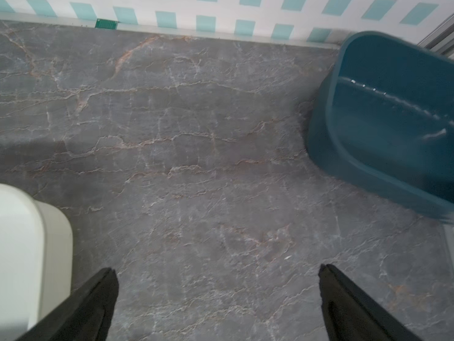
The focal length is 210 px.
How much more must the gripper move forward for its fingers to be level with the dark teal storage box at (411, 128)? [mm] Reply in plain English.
About 223 millimeters along the axis.
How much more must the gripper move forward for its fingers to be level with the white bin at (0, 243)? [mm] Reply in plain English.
About 90 millimeters along the axis.
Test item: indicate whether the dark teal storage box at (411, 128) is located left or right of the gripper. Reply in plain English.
Right, no doubt.
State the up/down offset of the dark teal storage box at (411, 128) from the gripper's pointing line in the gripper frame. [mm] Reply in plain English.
I'd say 3 millimeters up.
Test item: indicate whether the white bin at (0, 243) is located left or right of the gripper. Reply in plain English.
Should be left.
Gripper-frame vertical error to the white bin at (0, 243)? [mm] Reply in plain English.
You'd move 70 millimeters down.
